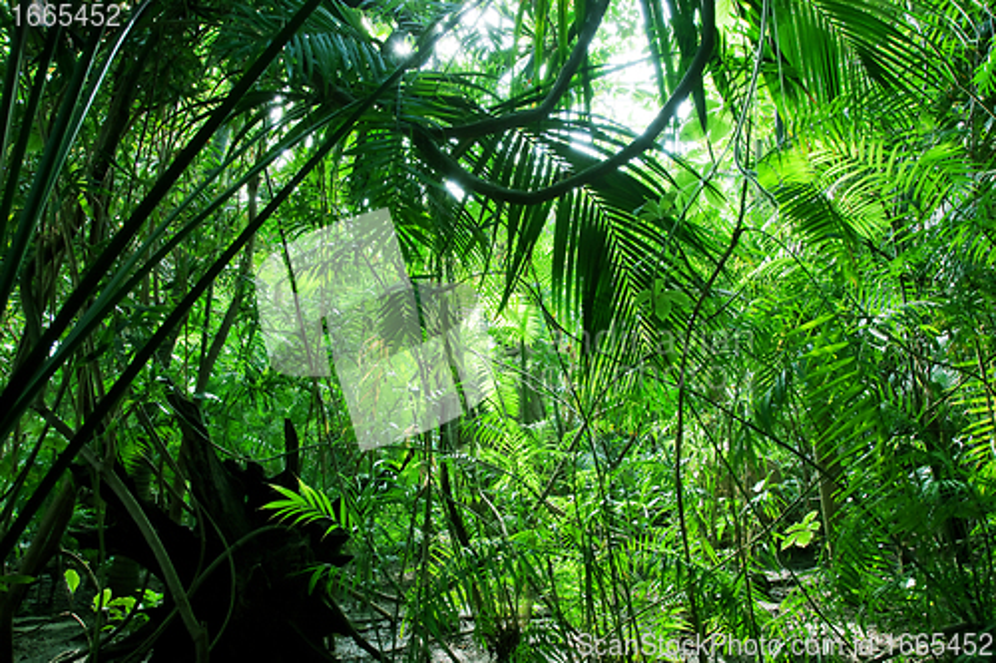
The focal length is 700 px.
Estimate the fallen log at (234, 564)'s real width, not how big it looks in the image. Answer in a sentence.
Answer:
The breadth of the fallen log at (234, 564) is about 107.2 cm.
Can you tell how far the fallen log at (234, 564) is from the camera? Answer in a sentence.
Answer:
The fallen log at (234, 564) lies at roughly 248.8 cm from the camera.
